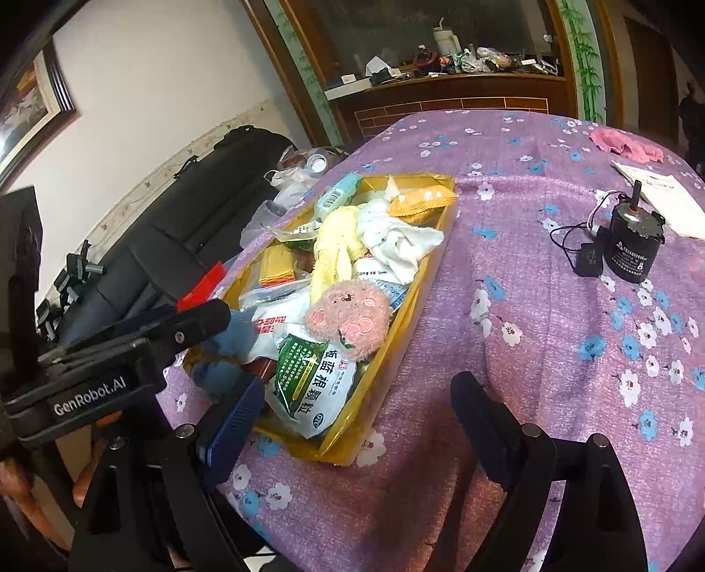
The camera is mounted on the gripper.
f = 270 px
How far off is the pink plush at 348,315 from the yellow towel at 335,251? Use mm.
93mm.

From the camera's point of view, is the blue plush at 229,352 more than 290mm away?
No.

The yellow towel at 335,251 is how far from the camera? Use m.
0.233m.

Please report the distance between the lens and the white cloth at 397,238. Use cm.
18.6cm.

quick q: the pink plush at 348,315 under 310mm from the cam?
Yes.

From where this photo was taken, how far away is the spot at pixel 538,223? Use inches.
9.2in.

